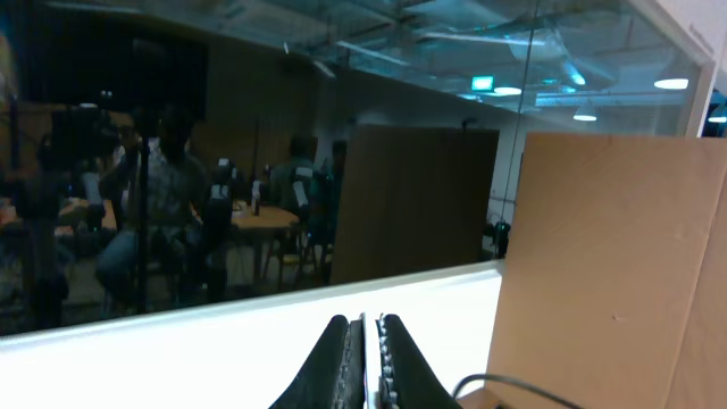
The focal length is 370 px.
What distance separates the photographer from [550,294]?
3.111 feet

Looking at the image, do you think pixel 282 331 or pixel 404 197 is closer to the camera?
pixel 282 331

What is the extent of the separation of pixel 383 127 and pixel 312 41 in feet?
0.740

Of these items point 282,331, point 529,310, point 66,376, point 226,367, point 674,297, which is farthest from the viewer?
point 529,310

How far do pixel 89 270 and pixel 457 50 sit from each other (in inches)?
33.97

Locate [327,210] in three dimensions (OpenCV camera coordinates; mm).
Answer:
(-78, 12, 746)

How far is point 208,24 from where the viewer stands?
0.566 metres

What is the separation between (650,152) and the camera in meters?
0.771

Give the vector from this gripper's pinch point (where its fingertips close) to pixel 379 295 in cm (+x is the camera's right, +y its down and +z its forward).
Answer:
(3.0, 16.1, 69.5)

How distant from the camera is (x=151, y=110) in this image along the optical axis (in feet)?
1.775

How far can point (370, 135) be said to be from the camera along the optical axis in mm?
780

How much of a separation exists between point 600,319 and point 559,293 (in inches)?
4.12

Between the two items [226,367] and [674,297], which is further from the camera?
[674,297]

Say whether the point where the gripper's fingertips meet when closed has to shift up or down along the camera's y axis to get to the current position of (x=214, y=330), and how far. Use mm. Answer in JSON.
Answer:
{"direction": "down", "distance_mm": 166}

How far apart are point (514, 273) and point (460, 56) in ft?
1.968

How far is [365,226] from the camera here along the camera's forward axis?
31.85 inches

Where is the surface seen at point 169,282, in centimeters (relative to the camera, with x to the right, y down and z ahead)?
(-31.8, 12.5, 59.3)

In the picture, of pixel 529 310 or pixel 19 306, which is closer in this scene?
pixel 19 306

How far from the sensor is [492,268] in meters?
1.056

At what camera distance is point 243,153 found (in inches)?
24.81

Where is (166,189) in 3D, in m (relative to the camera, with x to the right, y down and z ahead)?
(-0.311, -0.025, 0.571)

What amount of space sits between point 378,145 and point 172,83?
407 mm

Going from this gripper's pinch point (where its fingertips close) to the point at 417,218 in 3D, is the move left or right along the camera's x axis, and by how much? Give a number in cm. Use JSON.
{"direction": "right", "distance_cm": 12.5}

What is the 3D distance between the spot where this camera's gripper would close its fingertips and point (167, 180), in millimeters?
570

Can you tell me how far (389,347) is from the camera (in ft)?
0.244

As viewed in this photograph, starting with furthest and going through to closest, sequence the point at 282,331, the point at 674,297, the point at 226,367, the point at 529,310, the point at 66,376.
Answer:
the point at 529,310
the point at 674,297
the point at 282,331
the point at 226,367
the point at 66,376

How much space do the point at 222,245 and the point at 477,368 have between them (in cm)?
84.0
